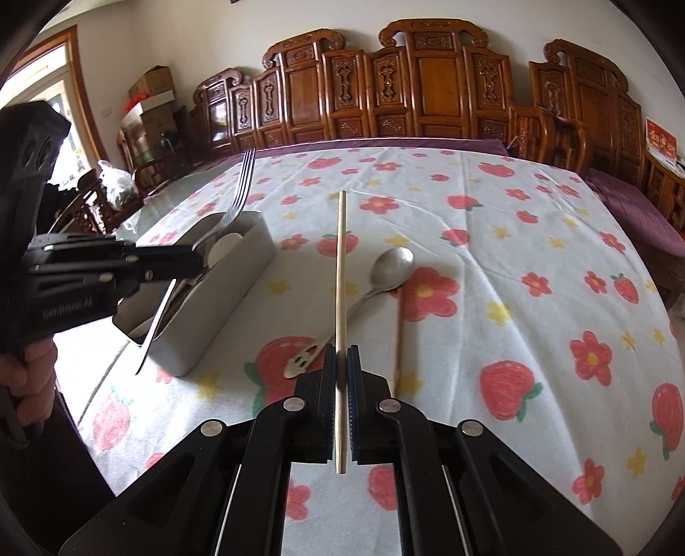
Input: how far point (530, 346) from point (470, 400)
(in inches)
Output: ~2.9 in
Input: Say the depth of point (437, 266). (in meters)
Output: ~0.259 m
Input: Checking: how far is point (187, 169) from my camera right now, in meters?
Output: ~1.543 m
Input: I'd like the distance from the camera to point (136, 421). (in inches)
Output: ~6.9 in
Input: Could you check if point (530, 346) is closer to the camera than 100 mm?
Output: no
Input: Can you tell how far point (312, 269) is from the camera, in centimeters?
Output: ~28.8 cm
